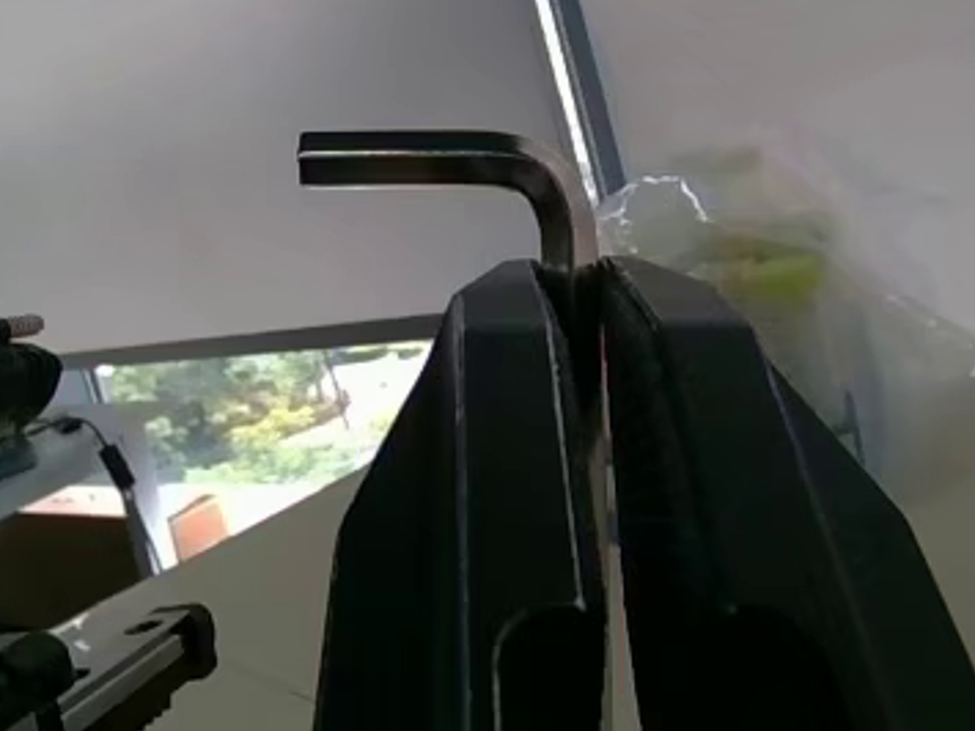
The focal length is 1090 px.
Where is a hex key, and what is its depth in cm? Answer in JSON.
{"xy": [418, 163], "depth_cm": 10.8}
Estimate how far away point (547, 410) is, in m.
0.071
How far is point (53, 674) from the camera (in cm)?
13.7
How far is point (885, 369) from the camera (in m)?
0.508
